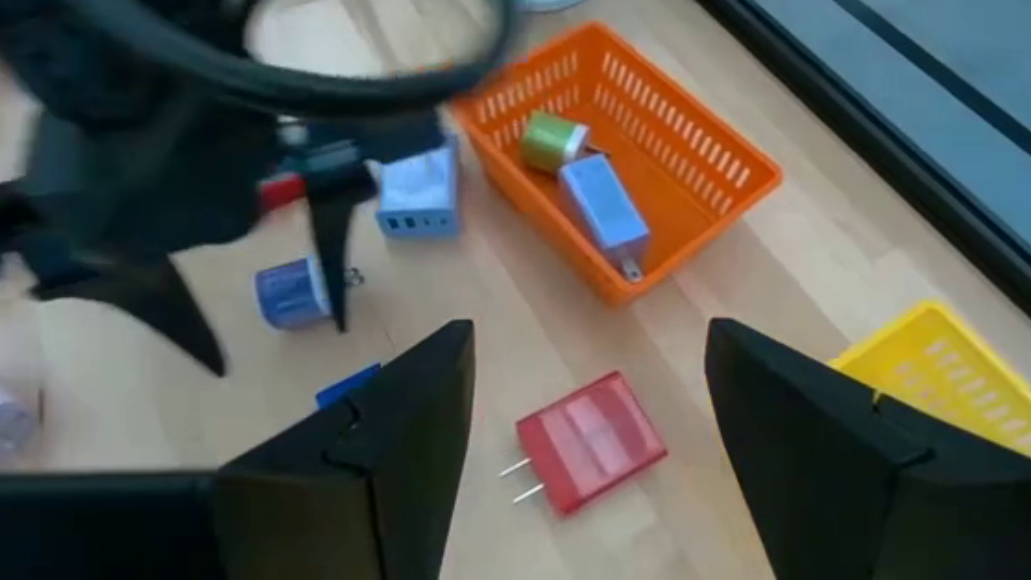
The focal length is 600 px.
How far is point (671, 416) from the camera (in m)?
0.303
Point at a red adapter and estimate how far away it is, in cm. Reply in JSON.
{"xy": [590, 440], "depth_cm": 27.0}
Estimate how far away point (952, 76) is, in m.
1.627
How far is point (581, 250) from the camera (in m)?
0.292
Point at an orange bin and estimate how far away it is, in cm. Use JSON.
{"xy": [697, 174], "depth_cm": 35.6}
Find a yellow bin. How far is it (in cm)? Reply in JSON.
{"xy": [922, 361], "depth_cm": 28.8}
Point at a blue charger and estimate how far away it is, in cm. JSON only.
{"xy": [603, 209], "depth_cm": 30.9}
